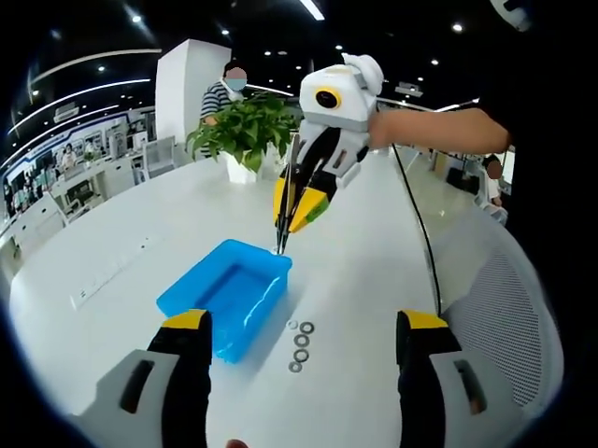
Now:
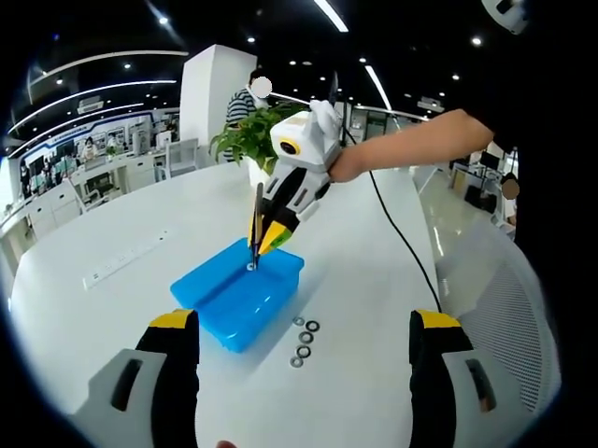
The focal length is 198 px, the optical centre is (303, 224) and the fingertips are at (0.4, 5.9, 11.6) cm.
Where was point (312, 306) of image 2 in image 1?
[304, 307]
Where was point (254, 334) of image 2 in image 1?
[248, 342]
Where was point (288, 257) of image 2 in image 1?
[275, 257]
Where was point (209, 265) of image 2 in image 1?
[194, 273]
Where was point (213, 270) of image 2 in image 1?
[198, 278]
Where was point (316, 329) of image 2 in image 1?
[311, 331]
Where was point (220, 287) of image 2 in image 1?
[206, 296]
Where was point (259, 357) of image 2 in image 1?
[256, 365]
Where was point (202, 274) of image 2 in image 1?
[187, 283]
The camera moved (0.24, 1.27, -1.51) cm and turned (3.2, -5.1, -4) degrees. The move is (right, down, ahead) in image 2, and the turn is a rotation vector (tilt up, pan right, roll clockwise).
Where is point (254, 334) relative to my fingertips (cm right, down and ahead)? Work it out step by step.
Match in image 1: (248, 342)
Lens distortion: too large to triangulate
Depth by eye ≈ 21.5 cm
Right of the camera ≈ -6.1 cm
Down from the camera ≈ 13.8 cm
Offset = (right, down, depth) - fingertips = (-6.1, 13.8, 21.5) - (0.4, 5.9, 11.6) = (-6.5, 7.9, 9.9) cm
If I closed now, would that point be between the fingertips? no
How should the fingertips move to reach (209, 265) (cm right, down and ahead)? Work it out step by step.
Match in image 1: (194, 273)
Lens distortion: too large to triangulate
Depth by eye ≈ 27.0 cm
Right of the camera ≈ -14.1 cm
Down from the camera ≈ 6.2 cm
Offset = (right, down, depth) - fingertips = (-14.1, 6.2, 27.0) - (0.4, 5.9, 11.6) = (-14.5, 0.3, 15.4) cm
If I closed now, would that point be between the fingertips? no
